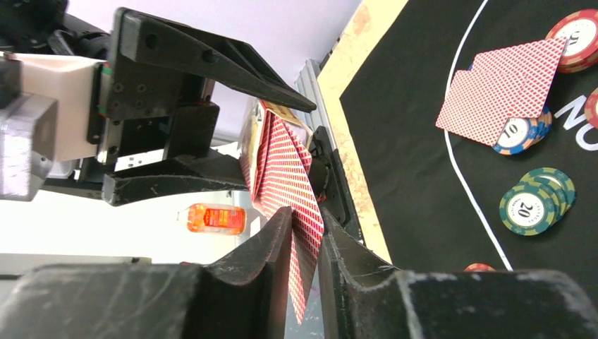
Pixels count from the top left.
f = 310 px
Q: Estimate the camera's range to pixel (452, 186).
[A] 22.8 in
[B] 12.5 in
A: [B] 12.5 in
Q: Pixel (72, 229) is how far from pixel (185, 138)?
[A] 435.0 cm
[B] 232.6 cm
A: [B] 232.6 cm
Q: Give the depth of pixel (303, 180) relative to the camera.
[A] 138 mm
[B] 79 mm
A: [A] 138 mm
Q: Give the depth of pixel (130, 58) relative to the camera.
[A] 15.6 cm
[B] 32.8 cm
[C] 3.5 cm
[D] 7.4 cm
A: [A] 15.6 cm
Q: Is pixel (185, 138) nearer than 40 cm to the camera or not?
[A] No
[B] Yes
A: [B] Yes
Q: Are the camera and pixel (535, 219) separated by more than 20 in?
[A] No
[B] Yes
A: [A] No
